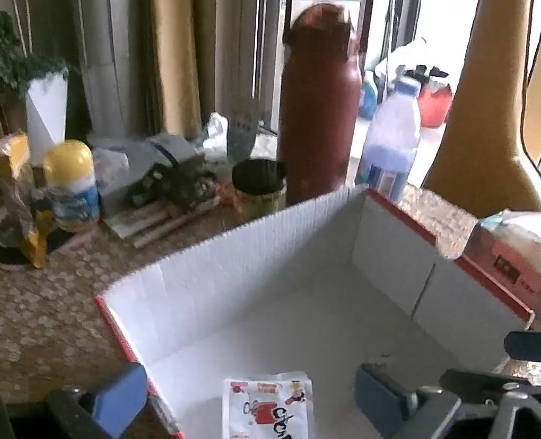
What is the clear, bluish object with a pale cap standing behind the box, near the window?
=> It is a plastic bottle.
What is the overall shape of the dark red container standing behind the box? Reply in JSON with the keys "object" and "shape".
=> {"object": "dark red container", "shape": "cylindrical"}
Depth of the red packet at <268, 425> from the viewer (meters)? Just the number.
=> 0.260
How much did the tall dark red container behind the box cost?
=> The photo doesn't show what the dark red container cost, so I can't tell.
